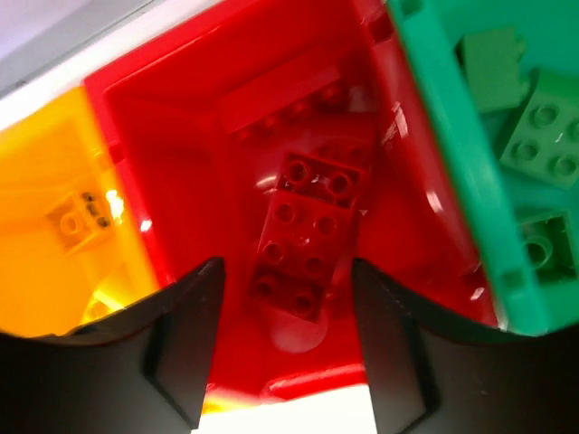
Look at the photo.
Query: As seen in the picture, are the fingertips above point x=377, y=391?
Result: Yes.
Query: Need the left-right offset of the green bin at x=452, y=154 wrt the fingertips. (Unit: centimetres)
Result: 5.0 cm to the right.
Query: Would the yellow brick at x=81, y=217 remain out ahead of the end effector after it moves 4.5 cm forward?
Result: Yes.
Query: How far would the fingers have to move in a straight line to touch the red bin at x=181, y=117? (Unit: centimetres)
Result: ~9.6 cm.
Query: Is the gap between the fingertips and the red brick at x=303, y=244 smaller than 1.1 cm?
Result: No.
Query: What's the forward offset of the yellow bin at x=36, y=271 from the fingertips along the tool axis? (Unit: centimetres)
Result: ~3.2 cm.
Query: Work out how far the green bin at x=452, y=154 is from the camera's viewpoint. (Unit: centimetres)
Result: ~10.7 cm.
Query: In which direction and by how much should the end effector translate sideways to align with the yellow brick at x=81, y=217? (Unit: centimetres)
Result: 13.3 cm to the left.
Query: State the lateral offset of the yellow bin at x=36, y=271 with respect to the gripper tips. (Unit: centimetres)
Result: 15.2 cm to the left.
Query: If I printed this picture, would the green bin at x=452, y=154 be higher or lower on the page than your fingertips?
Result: Higher.
